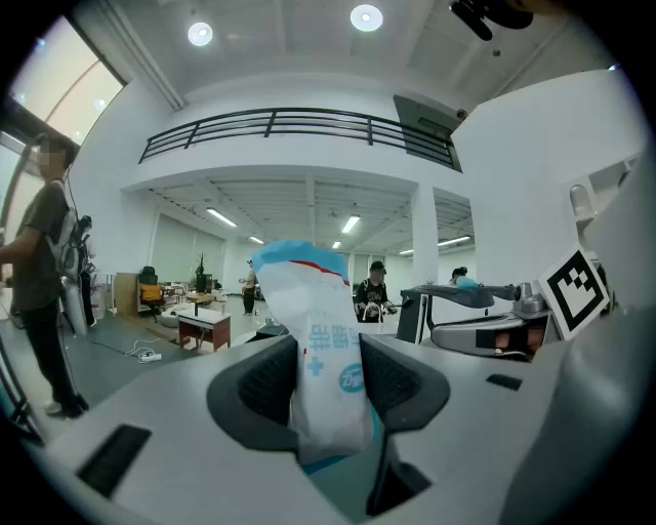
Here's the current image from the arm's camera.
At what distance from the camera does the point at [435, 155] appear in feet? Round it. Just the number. 7
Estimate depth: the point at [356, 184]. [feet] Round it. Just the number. 9
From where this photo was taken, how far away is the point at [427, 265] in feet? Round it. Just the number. 6
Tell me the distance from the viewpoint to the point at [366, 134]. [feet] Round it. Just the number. 7
